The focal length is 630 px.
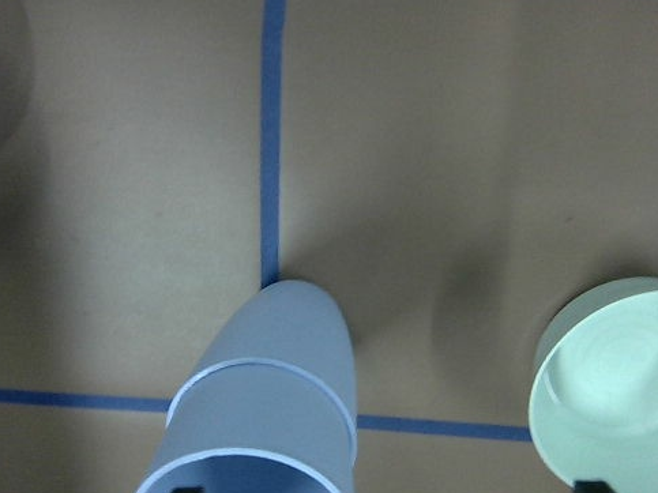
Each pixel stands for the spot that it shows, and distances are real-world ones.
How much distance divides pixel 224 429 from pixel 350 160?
0.169 meters

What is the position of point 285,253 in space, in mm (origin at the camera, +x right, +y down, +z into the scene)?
(-24, 4, 351)

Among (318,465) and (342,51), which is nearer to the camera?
(318,465)

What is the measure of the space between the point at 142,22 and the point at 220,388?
7.52 inches

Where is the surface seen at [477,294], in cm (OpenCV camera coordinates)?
(8.3, 2.7, 35.1)

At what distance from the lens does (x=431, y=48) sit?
31.5 centimetres

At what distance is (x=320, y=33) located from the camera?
0.317 meters

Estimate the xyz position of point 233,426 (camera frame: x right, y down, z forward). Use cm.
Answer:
(-3.2, 6.1, 21.3)

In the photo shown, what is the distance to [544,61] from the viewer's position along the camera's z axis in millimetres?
314

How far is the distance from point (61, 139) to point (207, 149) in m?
0.078

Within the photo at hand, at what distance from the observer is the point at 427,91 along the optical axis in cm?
32.2

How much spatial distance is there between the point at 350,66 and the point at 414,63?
0.032 m

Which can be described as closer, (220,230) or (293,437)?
(293,437)

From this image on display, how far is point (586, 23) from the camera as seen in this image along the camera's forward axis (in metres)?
0.308

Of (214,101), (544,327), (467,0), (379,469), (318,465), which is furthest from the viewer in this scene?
(379,469)

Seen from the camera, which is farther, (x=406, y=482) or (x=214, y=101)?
(x=406, y=482)

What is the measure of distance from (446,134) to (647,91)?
0.330 ft

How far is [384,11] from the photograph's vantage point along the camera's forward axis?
312mm

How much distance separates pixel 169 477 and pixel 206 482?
0.79 inches

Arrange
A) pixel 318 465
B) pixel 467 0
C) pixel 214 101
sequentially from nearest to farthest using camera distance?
pixel 318 465, pixel 467 0, pixel 214 101

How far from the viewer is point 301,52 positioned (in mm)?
320

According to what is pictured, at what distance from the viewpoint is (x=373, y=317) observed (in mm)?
358

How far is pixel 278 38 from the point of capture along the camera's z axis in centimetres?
31.9
